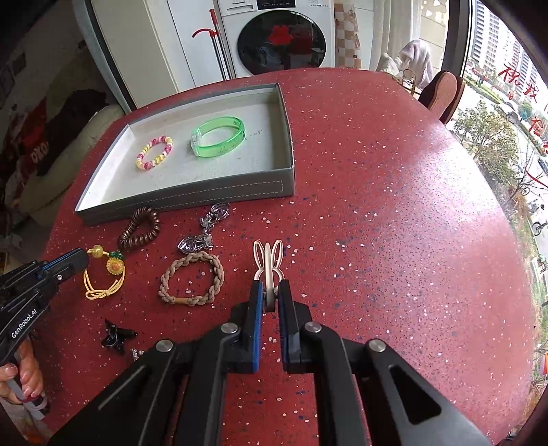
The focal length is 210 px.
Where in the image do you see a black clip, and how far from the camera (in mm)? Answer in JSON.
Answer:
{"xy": [116, 336], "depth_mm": 134}

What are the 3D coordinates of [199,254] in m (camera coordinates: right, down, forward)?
(-0.059, 0.017, 0.171)

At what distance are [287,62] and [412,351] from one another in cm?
132.0

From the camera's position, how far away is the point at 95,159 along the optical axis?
1.085 ft

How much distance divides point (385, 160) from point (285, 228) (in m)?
0.149

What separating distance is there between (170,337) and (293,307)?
12.1 centimetres

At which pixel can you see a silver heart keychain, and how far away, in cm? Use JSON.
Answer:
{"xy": [189, 244], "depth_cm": 18.0}

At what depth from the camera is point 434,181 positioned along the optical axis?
18.5 cm

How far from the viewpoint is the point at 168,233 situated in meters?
0.195

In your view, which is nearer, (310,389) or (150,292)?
(310,389)

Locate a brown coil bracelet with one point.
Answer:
(139, 228)

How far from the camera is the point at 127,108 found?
79.9cm

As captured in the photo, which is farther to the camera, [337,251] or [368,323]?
[337,251]

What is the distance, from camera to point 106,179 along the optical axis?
0.253 meters

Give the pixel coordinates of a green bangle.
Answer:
(218, 136)

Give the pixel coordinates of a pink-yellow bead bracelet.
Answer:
(155, 152)

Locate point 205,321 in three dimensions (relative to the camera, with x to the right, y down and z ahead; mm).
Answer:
(-49, 68, 150)

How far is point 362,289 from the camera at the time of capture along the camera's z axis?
0.146m

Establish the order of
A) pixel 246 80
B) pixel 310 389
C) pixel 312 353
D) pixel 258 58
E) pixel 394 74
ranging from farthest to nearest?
pixel 258 58 > pixel 394 74 > pixel 246 80 > pixel 310 389 > pixel 312 353

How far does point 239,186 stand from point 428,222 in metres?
0.186

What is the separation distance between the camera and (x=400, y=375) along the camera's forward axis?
0.152 ft

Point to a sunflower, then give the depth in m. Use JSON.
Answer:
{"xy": [114, 266], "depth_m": 0.163}

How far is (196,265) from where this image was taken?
17.4 centimetres
